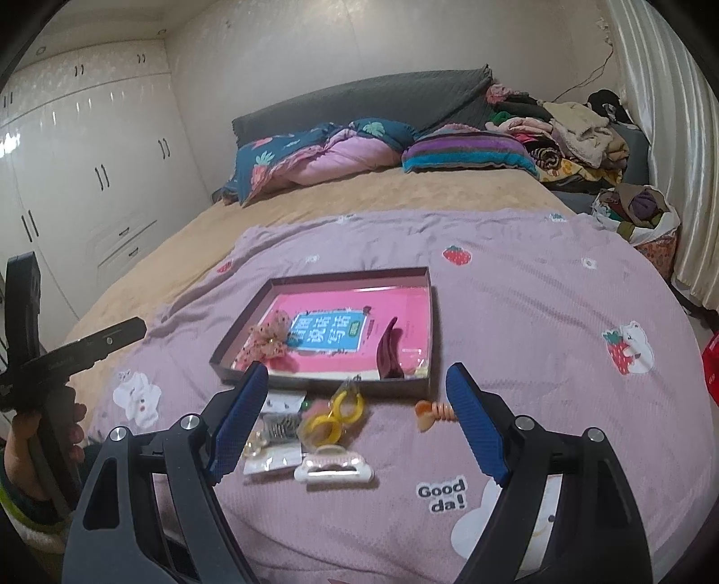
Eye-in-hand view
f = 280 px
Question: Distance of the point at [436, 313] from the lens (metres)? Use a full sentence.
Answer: The z-distance from the camera to the point at [436, 313] is 0.397 metres.

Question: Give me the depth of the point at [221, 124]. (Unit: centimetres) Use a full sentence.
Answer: From the viewpoint of this photo, the point at [221, 124] is 209.5 centimetres away.

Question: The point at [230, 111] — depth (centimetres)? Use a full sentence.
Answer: From the viewpoint of this photo, the point at [230, 111] is 200.8 centimetres away.

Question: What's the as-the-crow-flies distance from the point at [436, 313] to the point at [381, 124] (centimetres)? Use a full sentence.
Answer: The segment joining the point at [436, 313] and the point at [381, 124] has a length of 119.1 centimetres.

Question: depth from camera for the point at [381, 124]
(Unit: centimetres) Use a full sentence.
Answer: In camera coordinates, the point at [381, 124] has a depth of 119.5 centimetres.

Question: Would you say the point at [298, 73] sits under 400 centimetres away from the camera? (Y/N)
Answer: Y

